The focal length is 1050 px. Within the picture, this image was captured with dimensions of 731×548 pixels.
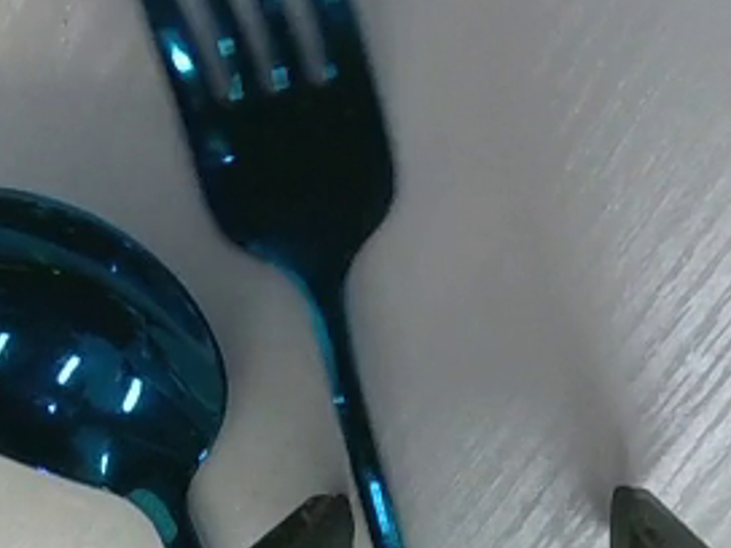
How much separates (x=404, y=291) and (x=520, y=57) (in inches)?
1.26

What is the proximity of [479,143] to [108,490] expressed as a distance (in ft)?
0.208

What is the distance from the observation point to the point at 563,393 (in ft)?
0.453

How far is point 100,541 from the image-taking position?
151 mm

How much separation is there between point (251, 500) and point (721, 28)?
87 mm

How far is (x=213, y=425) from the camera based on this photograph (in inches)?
5.28

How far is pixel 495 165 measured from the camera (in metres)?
0.128

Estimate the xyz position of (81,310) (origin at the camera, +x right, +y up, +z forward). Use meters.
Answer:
(-0.032, -0.004, 0.122)

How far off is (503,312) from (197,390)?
0.040m

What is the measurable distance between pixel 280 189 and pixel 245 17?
2.0cm

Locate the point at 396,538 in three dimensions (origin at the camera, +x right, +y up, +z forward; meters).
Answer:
(0.004, -0.038, 0.148)

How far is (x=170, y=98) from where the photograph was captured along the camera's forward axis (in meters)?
0.127

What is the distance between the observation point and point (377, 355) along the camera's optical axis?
13.8 cm

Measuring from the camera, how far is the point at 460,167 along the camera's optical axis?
12.8 cm

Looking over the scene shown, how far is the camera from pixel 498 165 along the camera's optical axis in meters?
0.128

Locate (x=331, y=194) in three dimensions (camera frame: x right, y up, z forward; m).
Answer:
(-0.004, 0.009, 0.130)

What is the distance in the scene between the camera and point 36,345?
0.398 feet

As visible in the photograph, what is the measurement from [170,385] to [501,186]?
4.6 centimetres
